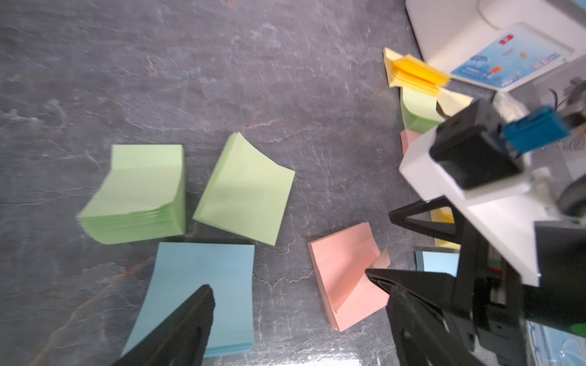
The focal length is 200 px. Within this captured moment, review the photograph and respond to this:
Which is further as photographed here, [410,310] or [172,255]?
[172,255]

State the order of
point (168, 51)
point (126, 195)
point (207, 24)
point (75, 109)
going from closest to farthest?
point (126, 195), point (75, 109), point (168, 51), point (207, 24)

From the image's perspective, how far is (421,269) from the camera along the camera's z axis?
24.8cm

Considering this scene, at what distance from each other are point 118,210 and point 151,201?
0.059ft

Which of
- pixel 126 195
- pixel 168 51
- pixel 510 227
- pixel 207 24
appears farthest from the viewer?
pixel 207 24

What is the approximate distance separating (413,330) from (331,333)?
15.7 cm

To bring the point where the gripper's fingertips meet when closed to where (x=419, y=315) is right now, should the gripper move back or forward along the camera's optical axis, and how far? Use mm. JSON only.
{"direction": "back", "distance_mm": 25}

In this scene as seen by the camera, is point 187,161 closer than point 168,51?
Yes

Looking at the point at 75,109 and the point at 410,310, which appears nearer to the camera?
the point at 410,310

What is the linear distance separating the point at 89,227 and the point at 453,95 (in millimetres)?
544

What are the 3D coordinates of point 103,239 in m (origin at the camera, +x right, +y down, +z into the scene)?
(-0.134, 0.037, 0.141)

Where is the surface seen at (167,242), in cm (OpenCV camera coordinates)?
(-10.6, 4.6, 16.5)

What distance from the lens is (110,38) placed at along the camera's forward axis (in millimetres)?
201

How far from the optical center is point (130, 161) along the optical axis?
16.8 centimetres

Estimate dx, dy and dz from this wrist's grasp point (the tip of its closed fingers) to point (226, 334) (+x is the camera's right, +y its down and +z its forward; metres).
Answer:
(-0.051, 0.051, 0.050)

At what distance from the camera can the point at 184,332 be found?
0.248ft

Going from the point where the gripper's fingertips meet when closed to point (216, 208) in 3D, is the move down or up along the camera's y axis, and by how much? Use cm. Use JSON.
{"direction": "up", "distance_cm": 3.0}

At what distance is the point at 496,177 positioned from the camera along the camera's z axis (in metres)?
0.101

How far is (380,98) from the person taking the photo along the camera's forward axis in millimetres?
320

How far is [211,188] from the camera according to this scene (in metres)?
0.164

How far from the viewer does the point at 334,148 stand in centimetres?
26.1

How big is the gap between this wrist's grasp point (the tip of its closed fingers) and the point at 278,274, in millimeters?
108

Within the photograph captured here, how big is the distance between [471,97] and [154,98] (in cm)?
55.1

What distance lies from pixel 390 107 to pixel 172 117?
0.301 meters

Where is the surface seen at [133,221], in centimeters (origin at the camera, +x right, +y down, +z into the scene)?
(-11.0, 2.5, 13.7)

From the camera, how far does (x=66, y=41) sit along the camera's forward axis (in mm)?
187

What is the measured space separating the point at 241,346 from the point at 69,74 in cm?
26.0
